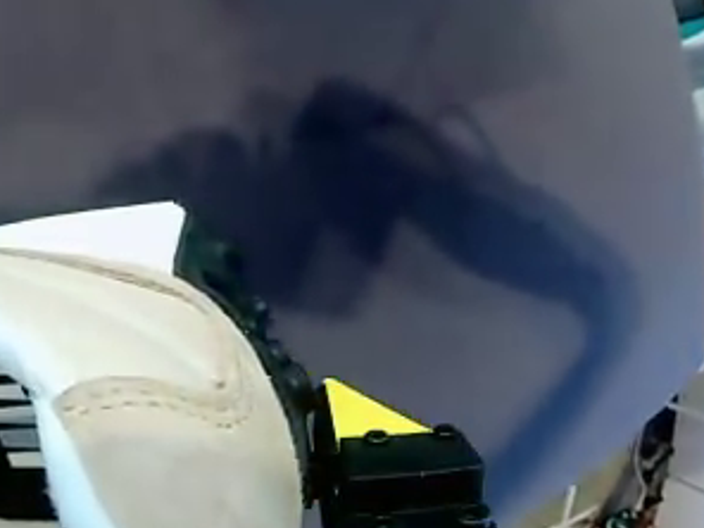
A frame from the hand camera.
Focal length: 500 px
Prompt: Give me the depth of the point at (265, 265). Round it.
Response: 38 centimeters

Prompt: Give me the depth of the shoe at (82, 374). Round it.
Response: 7 centimeters

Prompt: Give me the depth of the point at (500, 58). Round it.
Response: 44 centimeters

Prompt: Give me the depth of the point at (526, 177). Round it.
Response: 47 centimeters

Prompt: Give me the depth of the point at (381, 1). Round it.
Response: 39 centimeters

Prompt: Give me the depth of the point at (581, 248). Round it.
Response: 52 centimeters

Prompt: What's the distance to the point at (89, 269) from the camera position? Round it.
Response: 9 centimeters

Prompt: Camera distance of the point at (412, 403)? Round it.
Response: 46 centimeters

